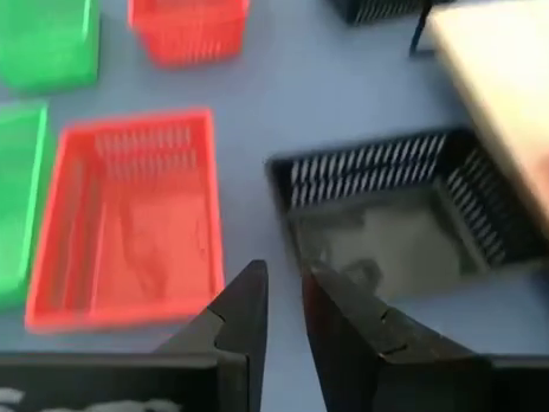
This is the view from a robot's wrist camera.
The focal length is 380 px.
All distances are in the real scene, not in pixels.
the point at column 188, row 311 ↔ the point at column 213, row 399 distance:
8.1 inches.
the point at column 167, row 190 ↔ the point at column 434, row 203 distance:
8.3 inches.
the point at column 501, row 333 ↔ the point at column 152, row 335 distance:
8.9 inches.
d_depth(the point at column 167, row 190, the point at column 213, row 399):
10.7 inches.
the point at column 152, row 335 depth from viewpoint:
9.7 inches.
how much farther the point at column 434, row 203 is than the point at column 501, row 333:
2.0 inches.
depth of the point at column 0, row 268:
10.4 inches.
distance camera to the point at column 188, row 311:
9.1 inches.
